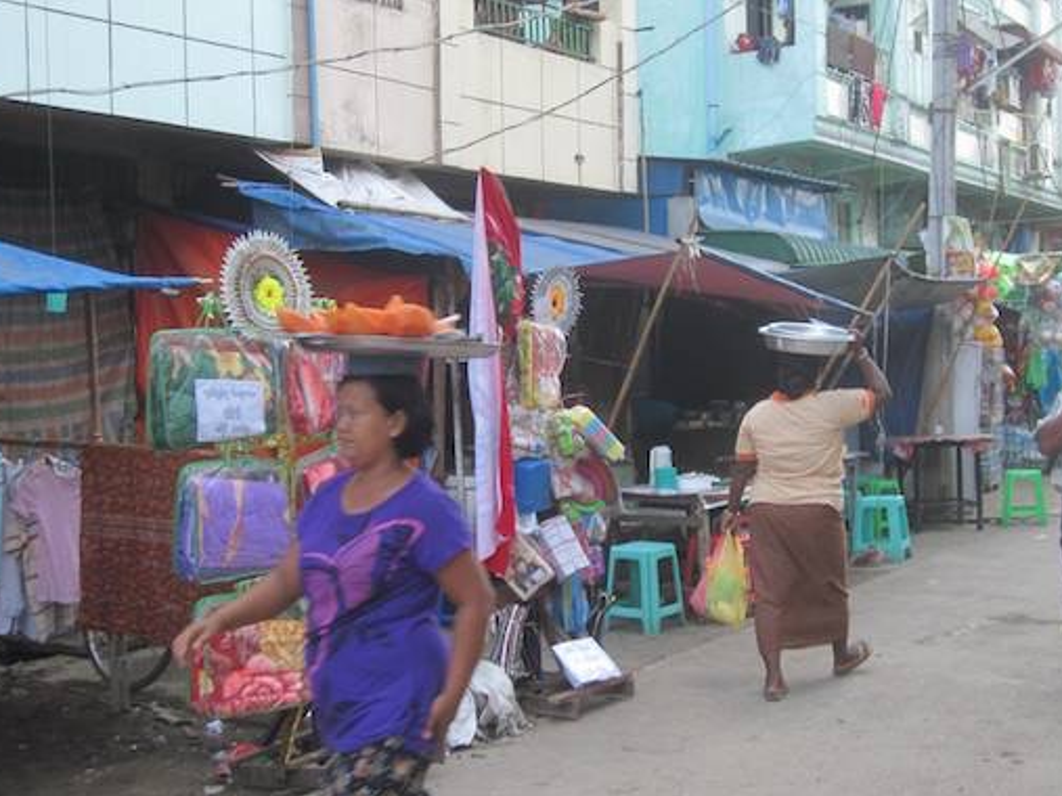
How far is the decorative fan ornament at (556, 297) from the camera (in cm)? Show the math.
Opposite edges: (565, 266), (565, 335)
Actual size ≈ 35.4 cm
Size in the image = 335 - 266 = 69 px
Focal length ≈ 1350 px
Depth = focal length × actual size / size in the image = 1350 × 35.4 / 69 = 692.6 cm
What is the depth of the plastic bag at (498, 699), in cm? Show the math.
Opposite edges: (487, 659), (507, 737)
Actual size ≈ 35.1 cm
Size in the image = √((507 - 487)² + (737 - 659)²) = 81 px
Depth = focal length × actual size / size in the image = 1350 × 35.1 / 81 = 585.0 cm
